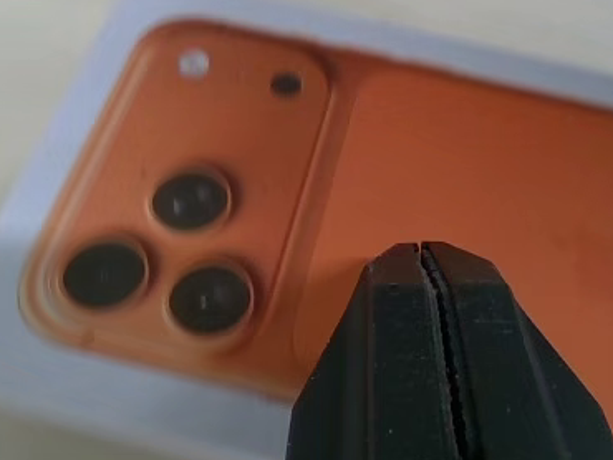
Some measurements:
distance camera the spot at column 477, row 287 7cm
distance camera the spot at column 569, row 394 6cm
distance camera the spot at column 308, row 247 11cm
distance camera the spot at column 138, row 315 11cm
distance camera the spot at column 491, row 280 8cm
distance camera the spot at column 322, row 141 12cm
